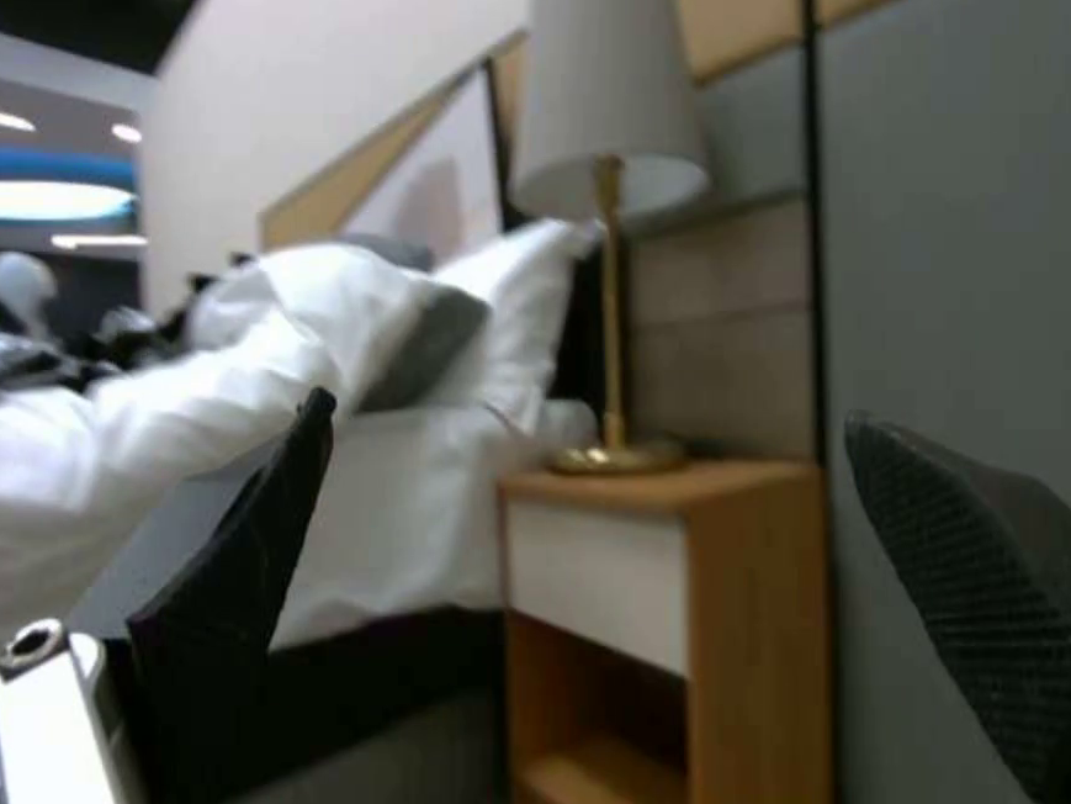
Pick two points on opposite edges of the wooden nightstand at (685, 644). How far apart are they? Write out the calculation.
Real size ≈ 48.1 cm
Edge pixels: (507, 651), (828, 640)
Size in pixels = √((828 - 507)² + (651 - 640)²) = 321 px
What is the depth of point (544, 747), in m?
1.00
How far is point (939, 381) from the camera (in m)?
0.77
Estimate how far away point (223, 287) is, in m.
0.86
